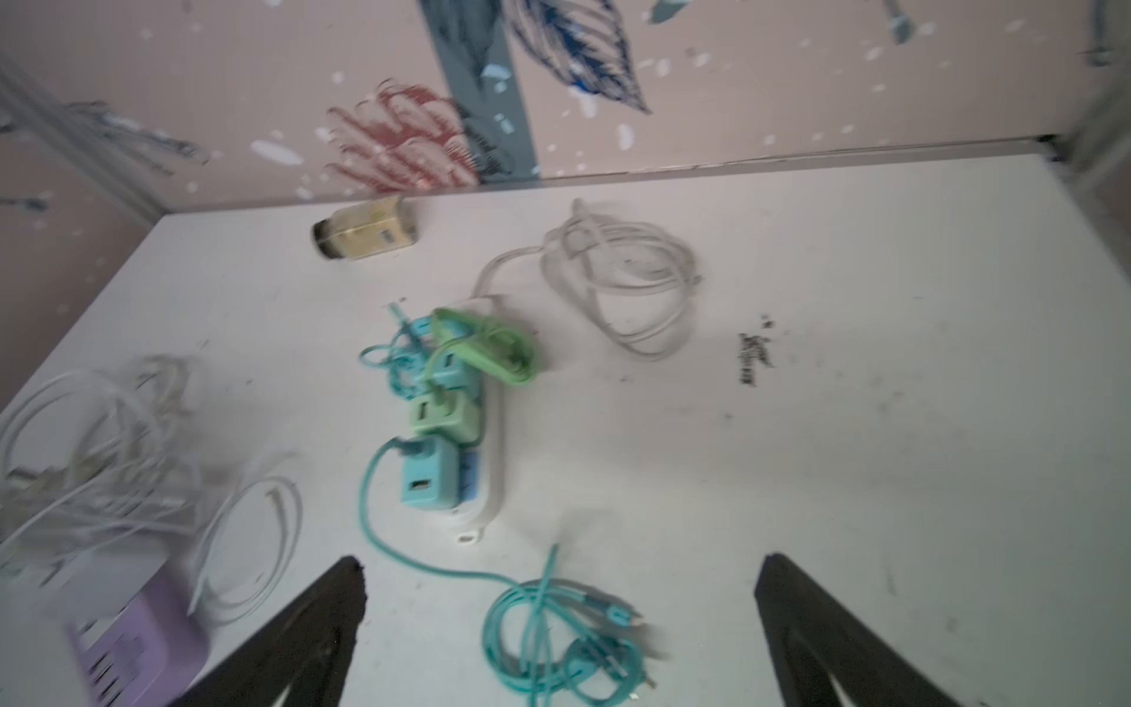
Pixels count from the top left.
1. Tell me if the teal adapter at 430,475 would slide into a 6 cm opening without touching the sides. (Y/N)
Y
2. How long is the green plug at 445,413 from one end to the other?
4.9 cm
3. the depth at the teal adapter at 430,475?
25.1 cm
